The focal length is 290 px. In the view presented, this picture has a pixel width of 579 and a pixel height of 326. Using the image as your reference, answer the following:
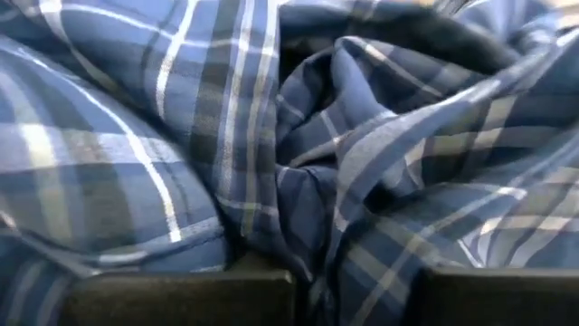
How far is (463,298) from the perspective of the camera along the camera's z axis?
0.116 ft

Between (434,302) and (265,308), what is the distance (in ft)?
0.073

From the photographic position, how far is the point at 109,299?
0.109 ft

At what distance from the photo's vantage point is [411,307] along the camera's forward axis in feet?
0.144

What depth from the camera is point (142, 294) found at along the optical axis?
3.3 cm

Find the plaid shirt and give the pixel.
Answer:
(348,258)

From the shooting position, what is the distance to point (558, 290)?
3.5cm

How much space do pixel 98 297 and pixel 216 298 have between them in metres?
0.013

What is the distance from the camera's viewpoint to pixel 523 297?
0.116 ft

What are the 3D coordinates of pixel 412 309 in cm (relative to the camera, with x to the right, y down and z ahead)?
(1.9, 2.2, 4.4)

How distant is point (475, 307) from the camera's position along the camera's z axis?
0.117ft

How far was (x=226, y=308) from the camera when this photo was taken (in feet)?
0.113

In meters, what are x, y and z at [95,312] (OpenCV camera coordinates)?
(-0.022, 0.018, 0.034)
